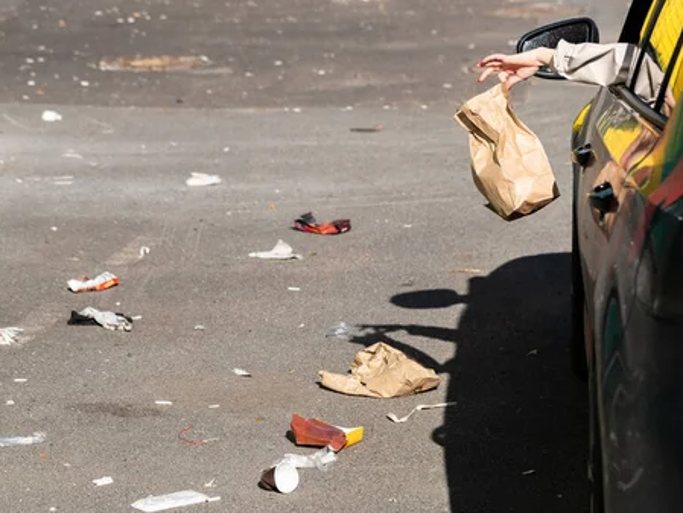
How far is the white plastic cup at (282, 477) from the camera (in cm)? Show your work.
Edges: (260, 477), (300, 477)
Real size ≈ 14.0 cm
Apparent size = 300 - 260 = 40 px
Focal length ≈ 2790 px
Distance = focal length × real size / apparent size = 2790 × 14.0 / 40 = 976.5 cm
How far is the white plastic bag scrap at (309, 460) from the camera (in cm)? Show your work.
Edges: (274, 465), (337, 456)
Real size ≈ 23.4 cm
Apparent size = √((337 - 274)² + (465 - 456)²) = 64 px
Distance = focal length × real size / apparent size = 2790 × 23.4 / 64 = 1020.1 cm
